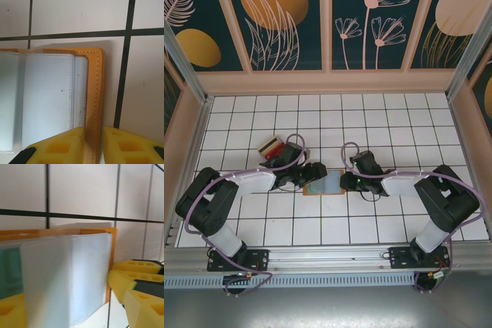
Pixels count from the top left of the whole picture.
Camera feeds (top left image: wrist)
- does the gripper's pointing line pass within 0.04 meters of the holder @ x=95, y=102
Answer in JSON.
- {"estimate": true}
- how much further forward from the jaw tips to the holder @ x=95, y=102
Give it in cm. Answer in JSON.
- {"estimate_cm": 0.7}
